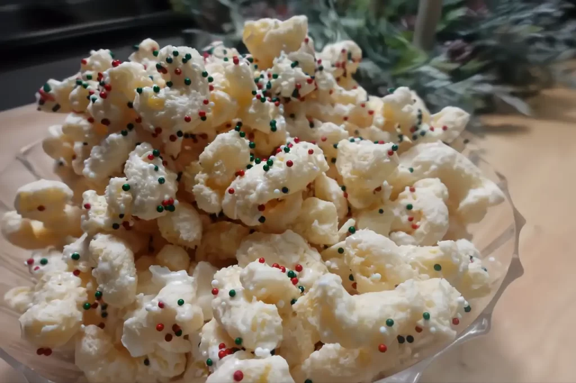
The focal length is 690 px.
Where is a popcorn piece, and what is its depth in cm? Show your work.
Position in the image: (379, 311)
Endpoints: (297, 313), (463, 311)
Span in pixels = sqrt((463 - 297)**2 + (313 - 311)**2) = 166 px
Physical span ~ 4.6 cm
Depth = focal length * physical span / span in pixels = 690 * 4.6 / 166 = 19.1 cm
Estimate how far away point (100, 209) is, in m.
0.222
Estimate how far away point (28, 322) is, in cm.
20.6
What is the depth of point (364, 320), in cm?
18.9
